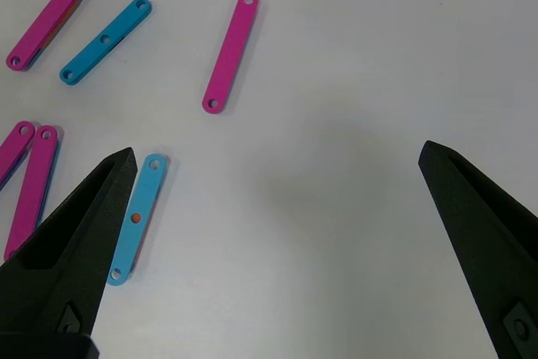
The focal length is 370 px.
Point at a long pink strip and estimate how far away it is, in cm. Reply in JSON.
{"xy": [36, 178], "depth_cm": 33.6}
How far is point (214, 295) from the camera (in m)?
0.320
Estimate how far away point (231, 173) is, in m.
0.342
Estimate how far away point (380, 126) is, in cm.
34.6
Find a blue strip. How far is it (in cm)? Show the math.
Position in the image: (140, 208)
Edges: (114, 285), (158, 154)
Span in the image = √((158 − 114)² + (285 − 154)²) = 138 px
Actual span ≈ 12.0 cm
Depth = focal length × actual span / span in the image = 370 × 12.0 / 138 = 32.2 cm
